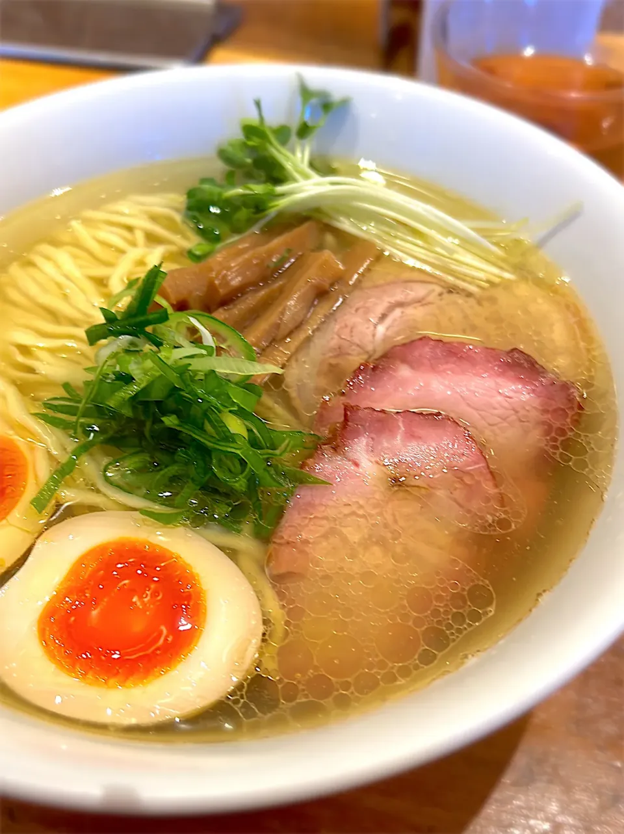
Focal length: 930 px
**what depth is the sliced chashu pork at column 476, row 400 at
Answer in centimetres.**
21.5

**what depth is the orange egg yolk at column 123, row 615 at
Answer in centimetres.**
18.1

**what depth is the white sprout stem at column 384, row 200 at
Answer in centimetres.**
25.8

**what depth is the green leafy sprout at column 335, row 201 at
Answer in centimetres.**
25.9

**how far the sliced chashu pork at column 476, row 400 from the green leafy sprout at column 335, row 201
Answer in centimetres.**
7.8

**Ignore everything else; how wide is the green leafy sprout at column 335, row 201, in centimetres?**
3.5

